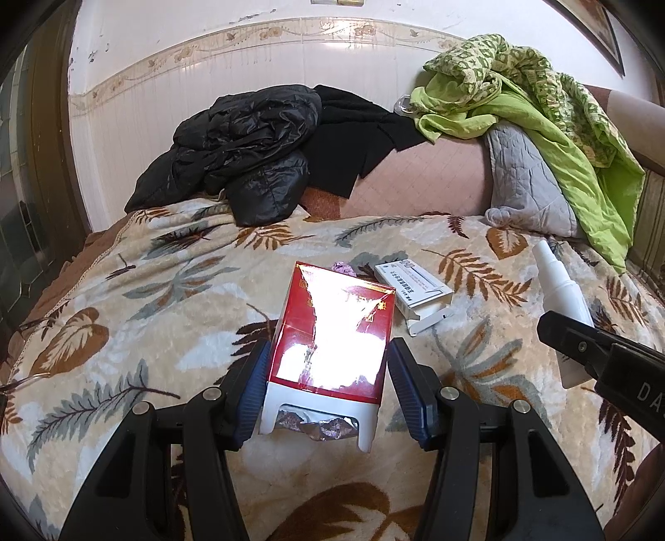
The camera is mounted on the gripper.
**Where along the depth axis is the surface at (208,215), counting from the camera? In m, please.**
0.467 m

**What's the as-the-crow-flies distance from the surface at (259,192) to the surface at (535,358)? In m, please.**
0.496 m

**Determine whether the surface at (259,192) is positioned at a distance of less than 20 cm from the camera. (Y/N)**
N

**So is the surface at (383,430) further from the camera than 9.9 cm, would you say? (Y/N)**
Y

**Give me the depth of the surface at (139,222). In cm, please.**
44.7 cm

